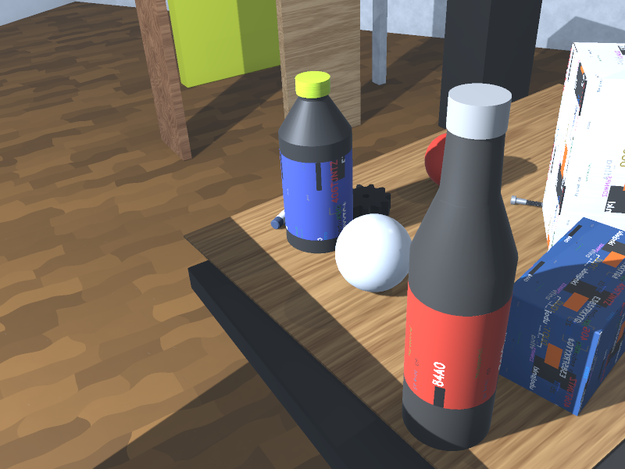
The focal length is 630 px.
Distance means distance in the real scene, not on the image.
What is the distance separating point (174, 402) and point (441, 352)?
3.430ft

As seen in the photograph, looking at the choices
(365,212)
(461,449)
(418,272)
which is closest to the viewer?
(418,272)

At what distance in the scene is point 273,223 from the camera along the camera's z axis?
0.636m

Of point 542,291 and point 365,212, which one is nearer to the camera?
point 542,291

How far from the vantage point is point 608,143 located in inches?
19.97

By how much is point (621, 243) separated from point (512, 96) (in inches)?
74.39

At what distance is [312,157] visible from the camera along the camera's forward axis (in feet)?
1.790

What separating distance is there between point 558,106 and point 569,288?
0.515 meters

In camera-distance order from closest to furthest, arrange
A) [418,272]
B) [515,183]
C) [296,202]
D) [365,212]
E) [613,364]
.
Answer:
1. [418,272]
2. [613,364]
3. [296,202]
4. [365,212]
5. [515,183]

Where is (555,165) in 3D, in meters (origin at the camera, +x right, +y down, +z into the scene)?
(0.227, -0.065, 0.592)

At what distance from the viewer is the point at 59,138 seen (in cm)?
244.0

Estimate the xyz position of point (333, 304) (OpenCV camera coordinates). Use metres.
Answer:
(0.018, 0.060, 0.538)

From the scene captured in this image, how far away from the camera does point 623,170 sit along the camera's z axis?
0.517m

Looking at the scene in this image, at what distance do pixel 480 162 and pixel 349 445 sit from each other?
0.215m

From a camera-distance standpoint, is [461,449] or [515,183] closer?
[461,449]

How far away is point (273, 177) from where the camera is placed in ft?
6.886

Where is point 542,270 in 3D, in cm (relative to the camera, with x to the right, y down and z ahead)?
(16.1, 2.5, 44.2)

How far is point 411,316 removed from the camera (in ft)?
1.232

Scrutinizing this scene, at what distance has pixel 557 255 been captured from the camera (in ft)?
1.494

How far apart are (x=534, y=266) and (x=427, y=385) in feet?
0.412

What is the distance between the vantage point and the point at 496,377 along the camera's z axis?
39.1 cm

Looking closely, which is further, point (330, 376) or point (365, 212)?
point (365, 212)

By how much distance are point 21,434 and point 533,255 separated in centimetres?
109.9
